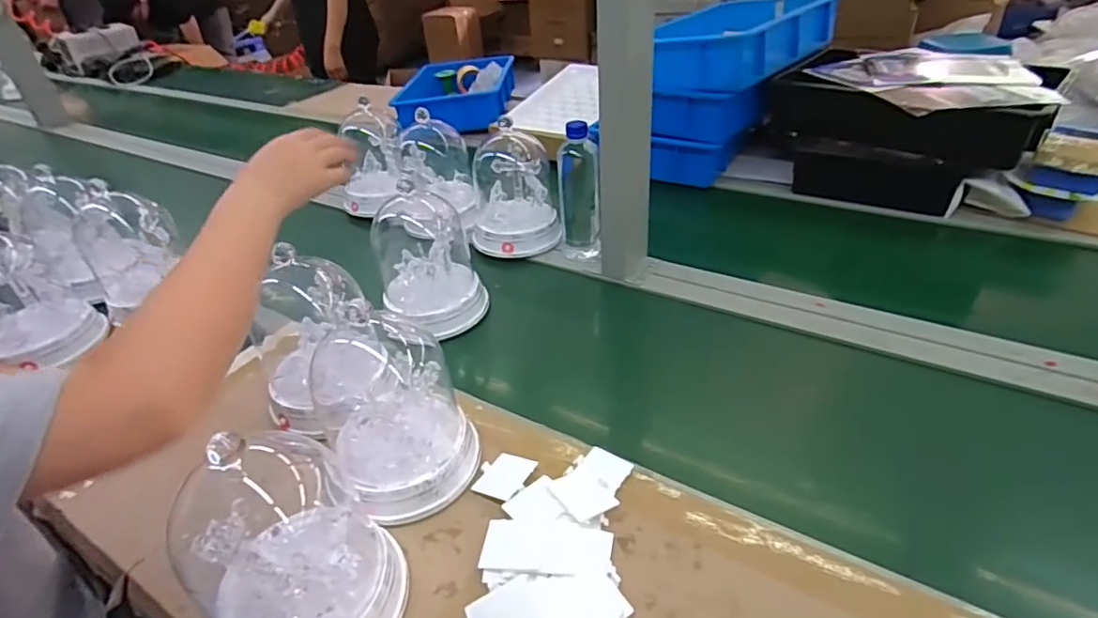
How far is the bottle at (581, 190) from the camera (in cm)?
89.1
